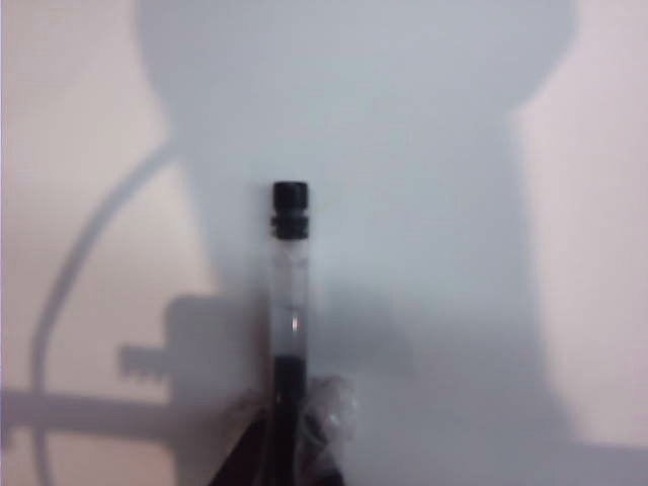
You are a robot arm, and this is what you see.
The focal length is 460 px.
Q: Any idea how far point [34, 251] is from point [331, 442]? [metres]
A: 0.082m
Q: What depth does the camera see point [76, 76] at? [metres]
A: 0.097m
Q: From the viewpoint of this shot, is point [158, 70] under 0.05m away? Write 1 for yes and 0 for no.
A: 0
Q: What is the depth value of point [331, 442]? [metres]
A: 0.107m
